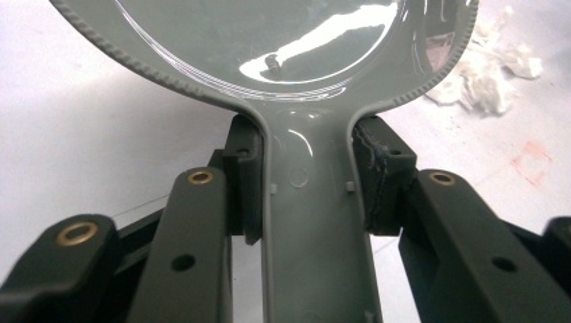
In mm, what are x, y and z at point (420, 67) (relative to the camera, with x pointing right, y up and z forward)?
(56, 39, 121)

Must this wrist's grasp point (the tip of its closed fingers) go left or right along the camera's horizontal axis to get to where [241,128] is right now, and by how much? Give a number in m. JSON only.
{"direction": "left", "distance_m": 0.019}

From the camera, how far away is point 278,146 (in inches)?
3.83

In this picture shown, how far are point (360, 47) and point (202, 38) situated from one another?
6.5 cm

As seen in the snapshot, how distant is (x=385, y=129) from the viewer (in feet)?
0.315

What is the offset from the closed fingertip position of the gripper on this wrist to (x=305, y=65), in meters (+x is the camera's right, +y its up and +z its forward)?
(0.003, 0.034, 0.010)

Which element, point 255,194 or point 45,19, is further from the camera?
point 45,19

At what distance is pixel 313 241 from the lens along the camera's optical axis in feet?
0.285

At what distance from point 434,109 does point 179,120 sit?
22.0 centimetres

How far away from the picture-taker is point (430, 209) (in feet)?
0.228

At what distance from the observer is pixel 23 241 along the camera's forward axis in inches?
6.10

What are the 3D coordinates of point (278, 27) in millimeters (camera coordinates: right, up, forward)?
(-3, 54, 117)

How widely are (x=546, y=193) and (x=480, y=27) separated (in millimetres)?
212

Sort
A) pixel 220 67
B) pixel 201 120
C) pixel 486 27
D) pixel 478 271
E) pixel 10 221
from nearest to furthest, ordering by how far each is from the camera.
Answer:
pixel 478 271 → pixel 220 67 → pixel 10 221 → pixel 201 120 → pixel 486 27

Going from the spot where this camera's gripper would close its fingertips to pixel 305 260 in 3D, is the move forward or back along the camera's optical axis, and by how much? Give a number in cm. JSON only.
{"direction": "back", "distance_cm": 2.3}

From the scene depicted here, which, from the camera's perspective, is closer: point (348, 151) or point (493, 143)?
point (348, 151)

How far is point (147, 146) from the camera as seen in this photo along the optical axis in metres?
0.194

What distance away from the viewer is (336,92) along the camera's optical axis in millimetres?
114

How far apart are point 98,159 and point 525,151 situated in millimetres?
346

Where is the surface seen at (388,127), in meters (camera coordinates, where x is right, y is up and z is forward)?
(0.034, 0.012, 0.097)

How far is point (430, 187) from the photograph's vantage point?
0.246 feet

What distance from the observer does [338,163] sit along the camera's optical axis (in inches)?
3.75

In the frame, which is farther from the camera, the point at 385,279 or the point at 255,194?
the point at 385,279

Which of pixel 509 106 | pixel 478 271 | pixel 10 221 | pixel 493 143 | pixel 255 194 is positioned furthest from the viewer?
pixel 509 106

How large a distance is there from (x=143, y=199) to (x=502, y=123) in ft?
1.033

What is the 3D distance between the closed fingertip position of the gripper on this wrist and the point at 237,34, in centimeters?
5.0

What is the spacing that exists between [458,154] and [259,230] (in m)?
0.223
